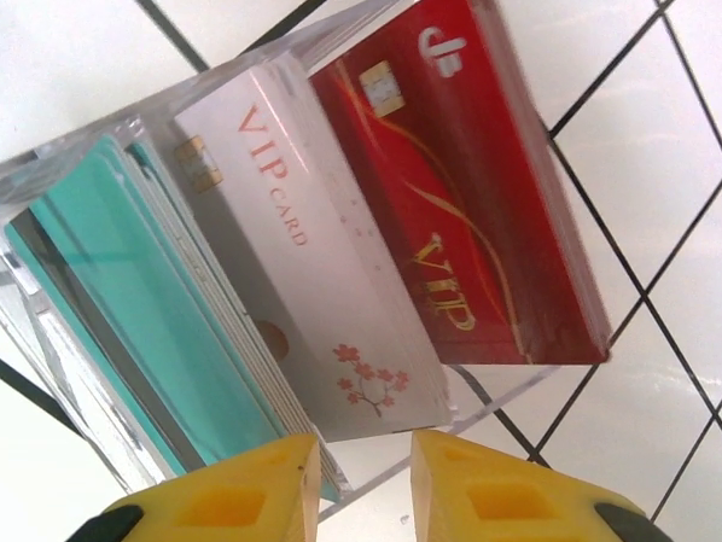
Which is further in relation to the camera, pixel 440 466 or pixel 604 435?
pixel 604 435

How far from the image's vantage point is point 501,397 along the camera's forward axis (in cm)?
20.3

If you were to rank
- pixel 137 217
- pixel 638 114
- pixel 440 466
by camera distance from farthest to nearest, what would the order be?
pixel 638 114
pixel 137 217
pixel 440 466

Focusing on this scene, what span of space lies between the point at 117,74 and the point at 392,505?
0.572 feet

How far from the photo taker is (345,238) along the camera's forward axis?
0.347ft

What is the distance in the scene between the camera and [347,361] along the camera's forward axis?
0.117 m

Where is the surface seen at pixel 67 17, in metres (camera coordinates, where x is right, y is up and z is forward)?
(-0.080, 0.069, 0.129)

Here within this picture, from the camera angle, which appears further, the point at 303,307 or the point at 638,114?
the point at 638,114

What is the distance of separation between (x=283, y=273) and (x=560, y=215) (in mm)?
63

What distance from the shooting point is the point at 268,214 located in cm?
10.6

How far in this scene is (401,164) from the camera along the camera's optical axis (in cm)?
11.8

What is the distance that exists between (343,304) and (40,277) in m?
0.065

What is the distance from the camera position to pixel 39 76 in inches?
5.00

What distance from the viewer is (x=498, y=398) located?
0.664 ft

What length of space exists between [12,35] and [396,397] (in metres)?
0.137

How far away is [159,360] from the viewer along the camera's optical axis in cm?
10.9

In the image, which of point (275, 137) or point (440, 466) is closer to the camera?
point (440, 466)

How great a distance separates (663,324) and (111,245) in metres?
0.261

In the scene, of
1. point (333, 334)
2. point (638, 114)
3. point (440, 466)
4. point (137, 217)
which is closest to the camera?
point (440, 466)

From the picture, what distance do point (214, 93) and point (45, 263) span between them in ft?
0.163

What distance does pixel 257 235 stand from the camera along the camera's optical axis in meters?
0.108

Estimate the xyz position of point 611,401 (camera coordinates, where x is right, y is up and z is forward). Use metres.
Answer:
(0.124, -0.064, 0.234)

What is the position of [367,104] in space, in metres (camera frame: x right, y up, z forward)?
(0.002, 0.040, 0.115)
